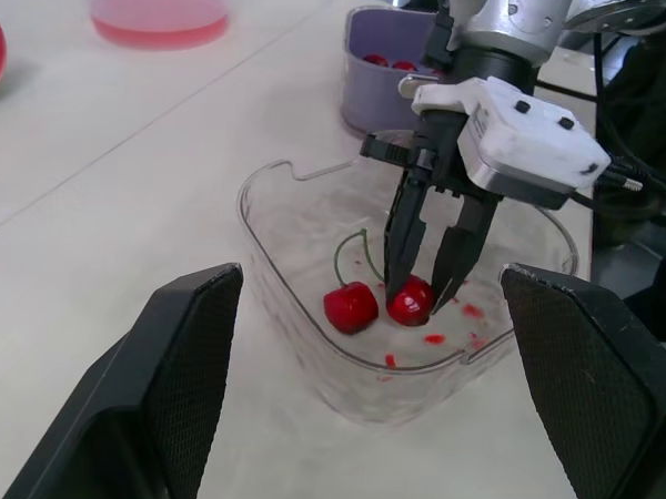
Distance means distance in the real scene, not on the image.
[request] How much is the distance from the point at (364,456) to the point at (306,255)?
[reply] 5.0 inches
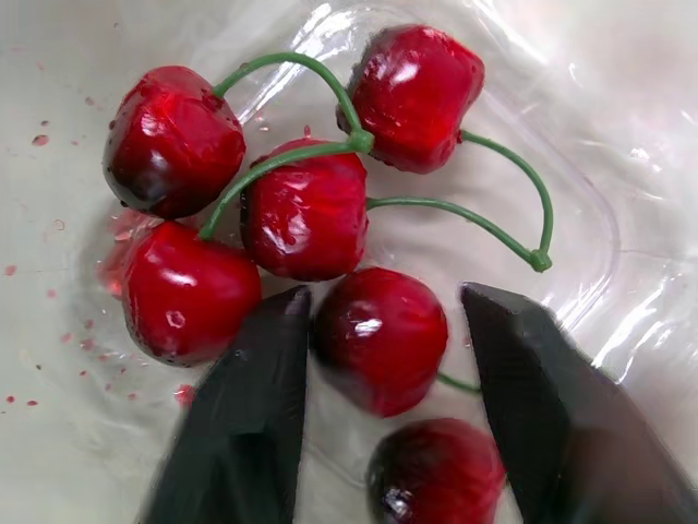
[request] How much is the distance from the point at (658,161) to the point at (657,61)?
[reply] 1.0 inches
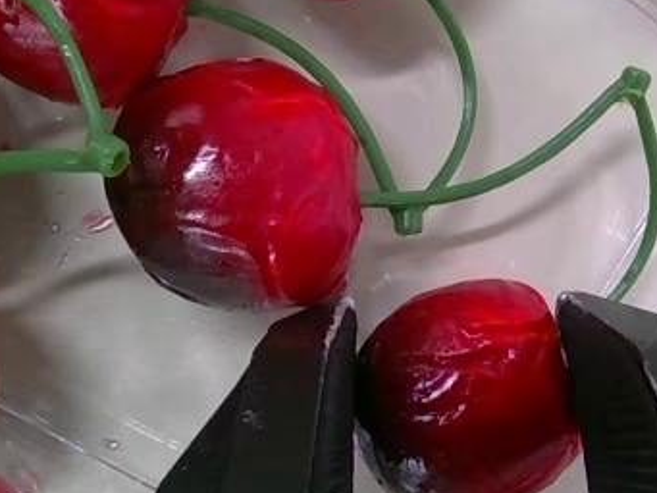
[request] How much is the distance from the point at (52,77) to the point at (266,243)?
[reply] 1.2 inches
